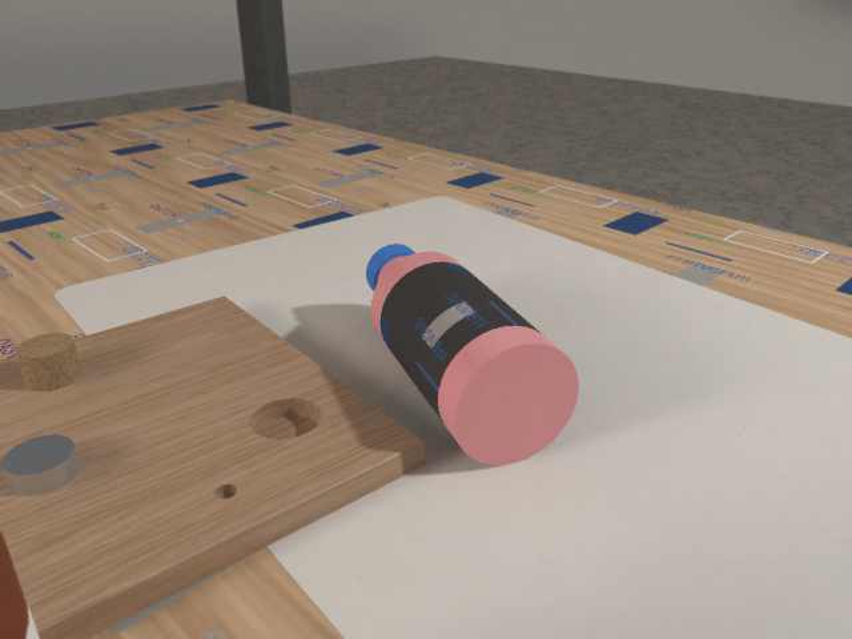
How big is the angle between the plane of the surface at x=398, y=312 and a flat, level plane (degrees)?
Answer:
61
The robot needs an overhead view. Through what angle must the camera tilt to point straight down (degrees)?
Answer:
63
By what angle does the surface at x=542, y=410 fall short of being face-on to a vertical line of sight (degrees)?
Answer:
90
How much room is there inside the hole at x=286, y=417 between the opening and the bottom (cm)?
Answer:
1
